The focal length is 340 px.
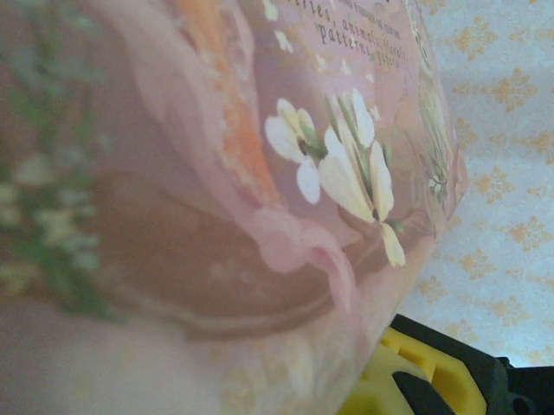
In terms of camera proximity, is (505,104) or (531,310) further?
(531,310)

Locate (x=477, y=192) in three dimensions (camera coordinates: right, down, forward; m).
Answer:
(0.334, -0.026, 0.551)

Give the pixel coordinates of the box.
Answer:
(216,173)

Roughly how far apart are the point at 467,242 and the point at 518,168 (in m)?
0.14

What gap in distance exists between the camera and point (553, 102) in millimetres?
470

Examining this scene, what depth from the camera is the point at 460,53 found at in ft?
1.69

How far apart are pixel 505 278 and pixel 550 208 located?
13.3 cm

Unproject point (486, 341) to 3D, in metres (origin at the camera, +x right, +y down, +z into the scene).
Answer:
(0.384, 0.239, 0.607)

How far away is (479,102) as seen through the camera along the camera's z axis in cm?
51.7

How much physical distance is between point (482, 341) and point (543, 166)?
323 mm

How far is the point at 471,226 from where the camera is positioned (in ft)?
1.87

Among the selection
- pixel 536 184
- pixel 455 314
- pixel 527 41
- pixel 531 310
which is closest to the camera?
pixel 527 41

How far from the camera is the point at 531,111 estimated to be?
486 mm

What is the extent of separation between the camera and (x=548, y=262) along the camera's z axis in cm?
52.3

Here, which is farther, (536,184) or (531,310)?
(531,310)

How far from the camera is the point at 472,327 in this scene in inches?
24.12

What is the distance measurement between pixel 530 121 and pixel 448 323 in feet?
1.23

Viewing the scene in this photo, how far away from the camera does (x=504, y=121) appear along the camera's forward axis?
1.662 ft
